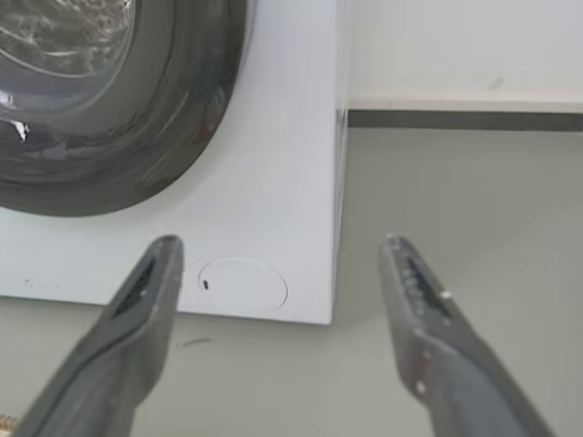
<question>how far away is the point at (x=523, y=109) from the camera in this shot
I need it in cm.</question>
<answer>around 105.1 centimeters</answer>
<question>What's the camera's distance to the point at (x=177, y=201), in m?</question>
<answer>around 0.553 meters</answer>
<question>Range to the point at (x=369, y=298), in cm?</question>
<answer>around 72.3 centimeters</answer>
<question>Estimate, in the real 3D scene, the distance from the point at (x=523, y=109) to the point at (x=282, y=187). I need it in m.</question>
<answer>around 0.748 meters</answer>
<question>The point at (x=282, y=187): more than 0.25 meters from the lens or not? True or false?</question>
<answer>true</answer>
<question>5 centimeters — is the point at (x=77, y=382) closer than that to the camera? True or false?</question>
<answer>false</answer>
